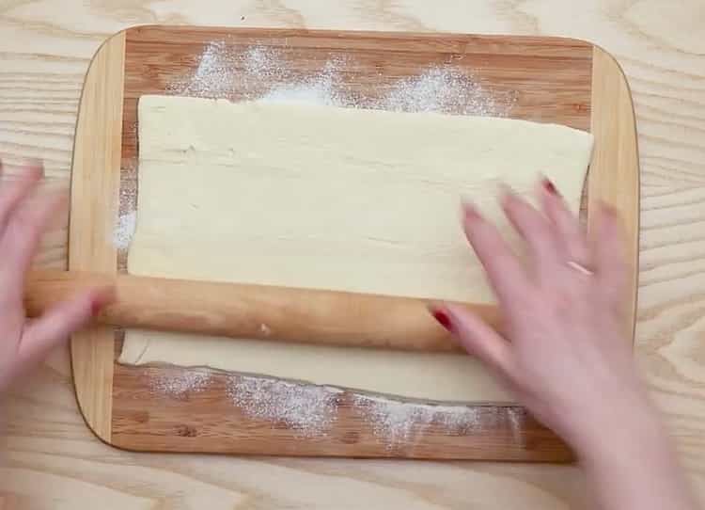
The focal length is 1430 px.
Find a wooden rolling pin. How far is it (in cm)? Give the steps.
Pixel: (255, 311)
Edges: (25, 293), (495, 326)
Span in the image = √((495 − 25)² + (326 − 293)²) = 471 px
True span ≈ 32.0 cm
Distance = focal length × true span / span in the image = 1430 × 32.0 / 471 = 97.2 cm
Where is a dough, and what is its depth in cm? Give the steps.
Pixel: (330, 220)
Edges: (138, 228), (578, 205)
Span in the image = √((578 − 138)² + (228 − 205)²) = 441 px
True span ≈ 31.0 cm
Distance = focal length × true span / span in the image = 1430 × 31.0 / 441 = 100.5 cm
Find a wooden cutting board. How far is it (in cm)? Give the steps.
Pixel: (366, 78)
Edges: (74, 360), (619, 73)
Span in the image = √((619 − 74)² + (360 − 73)²) = 616 px
True span ≈ 43.8 cm
Distance = focal length × true span / span in the image = 1430 × 43.8 / 616 = 101.7 cm
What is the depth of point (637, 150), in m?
1.023
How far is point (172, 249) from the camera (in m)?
1.000
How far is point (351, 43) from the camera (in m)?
1.023
